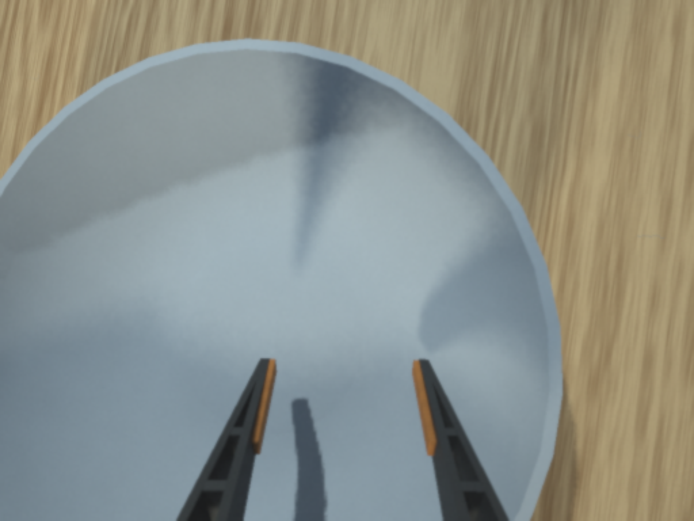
Q: The bowl @ [247, 261] — depth? Tell me briefly.
A: Estimated at 151 millimetres.
Q: Depth estimate for the point at [294, 34], please. Answer in a sentence.
A: It's about 157 millimetres away.
Q: Quick one: depth of the point at [431, 14]? Answer in a sentence.
A: It's roughly 149 millimetres from the lens.
Q: how far is it the point at [294, 34] to the bowl @ [247, 261]
Tell me briefly.
A: Best guess: 91 millimetres.
Q: How far away does the point at [456, 64] sit from the point where this was shot? Tell me briefly.
A: 147 millimetres or so.
Q: Next, the distance between the point at [431, 14] and the point at [456, 64]. Tell me briefly.
A: Just about 22 millimetres.
Q: How far is the point at [582, 174] from me, looking through this camera? Tell me briefly.
A: Roughly 138 millimetres from the viewpoint.
